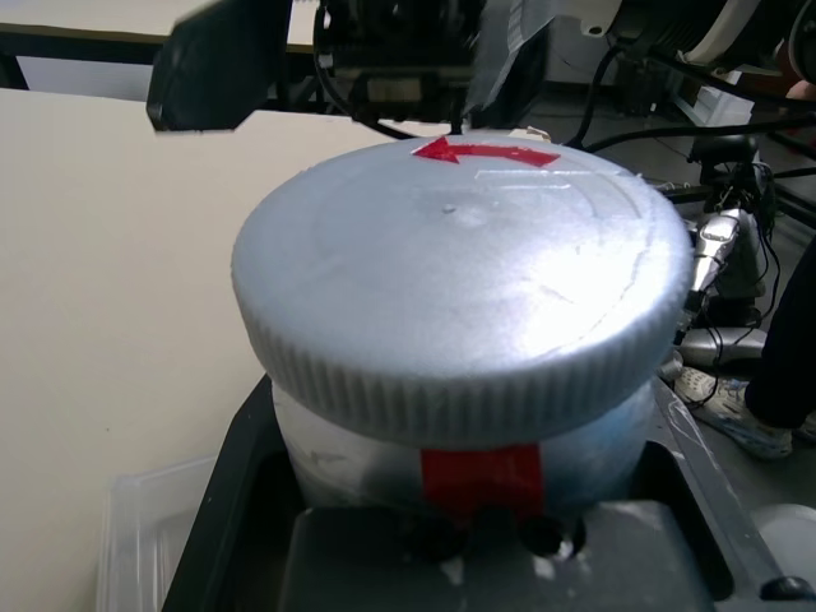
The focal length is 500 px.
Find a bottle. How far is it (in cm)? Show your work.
Pixel: (466, 471)
Opposite edges: (240, 306), (669, 342)
Apparent span = √((669 - 240)² + (342 - 306)²) = 431 px
Actual span ≈ 5.4 cm
Distance from the camera = focal length · actual span / apparent span = 500 · 5.4 / 431 = 6.3 cm
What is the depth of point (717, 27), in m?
0.223
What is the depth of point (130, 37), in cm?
107.5
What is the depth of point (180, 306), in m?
0.335
